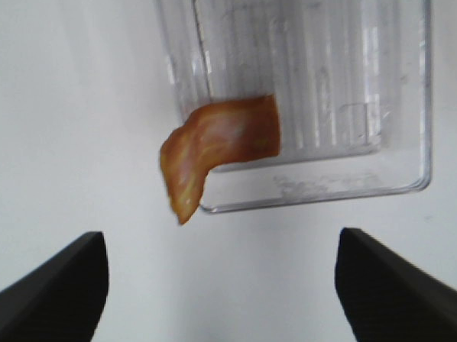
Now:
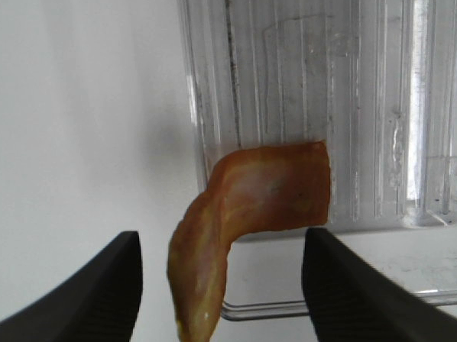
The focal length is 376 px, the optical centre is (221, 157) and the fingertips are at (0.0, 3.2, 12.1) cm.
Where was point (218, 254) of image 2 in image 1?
[196, 170]
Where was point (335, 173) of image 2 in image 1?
[282, 118]
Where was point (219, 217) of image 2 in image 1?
[196, 146]
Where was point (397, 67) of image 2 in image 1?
[322, 39]
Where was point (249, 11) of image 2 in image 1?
[210, 3]
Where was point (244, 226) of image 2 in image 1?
[218, 159]
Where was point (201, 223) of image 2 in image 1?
[181, 143]
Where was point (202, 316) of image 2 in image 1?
[185, 199]
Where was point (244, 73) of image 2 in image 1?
[209, 47]
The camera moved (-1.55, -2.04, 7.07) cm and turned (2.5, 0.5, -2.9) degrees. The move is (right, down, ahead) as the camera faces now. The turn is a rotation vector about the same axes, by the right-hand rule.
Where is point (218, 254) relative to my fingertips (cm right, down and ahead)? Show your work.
Match in image 1: (196, 170)
Lens distortion: small
With the camera's turn undone = (196, 170) rotated by (-2.5, -0.5, 2.9) degrees = (192, 185)
Shift in y = 185 - 254 = -69 px
Pixels from centre = 185 - 157 = 28 px
Depth = (focal length * move down - pixels from centre * move ahead) / shift = (376 * (-2.04) - 28 * 7.07) / (-69) = (-767.04 - 197.96) / (-69) = -965 / (-69) = 14.0 cm
Right of the camera = (x - centre x) * depth / focal length = (218 - 221) * 14.0 / 376 = -0.1 cm
Down from the camera = (y - centre y) * depth / focal length = (254 - 157) * 14.0 / 376 = 3.6 cm
From the fingertips = (right, down, depth) - fingertips = (-0.1, 3.6, 14.0) - (0.0, 3.2, 12.1) = (-0.1, 0.4, 1.9) cm
Would the fingertips close on that exact spot? no
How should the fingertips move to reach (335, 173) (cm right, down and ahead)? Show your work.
Match in image 1: (282, 118)
Lens distortion: small
With the camera's turn undone = (282, 118) rotated by (-2.5, -0.5, 2.9) degrees = (280, 138)
Shift in x = 280 - 335 = -55 px
Pixels from centre = 280 - 221 = 59 px
Depth = (focal length * move right - pixels from centre * move ahead) / shift = (376 * (-1.55) - 59 * 7.07) / (-55) = (-582.8 - 417.13) / (-55) = -999.93 / (-55) = 18.2 cm
Right of the camera = (x - centre x) * depth / focal length = (335 - 221) * 18.2 / 376 = 5.5 cm
Down from the camera = (y - centre y) * depth / focal length = (173 - 157) * 18.2 / 376 = 0.8 cm
From the fingertips = (right, down, depth) - fingertips = (5.5, 0.8, 18.2) - (0.0, 3.2, 12.1) = (5.5, -2.4, 6.1) cm
Would the fingertips close on that exact spot? no
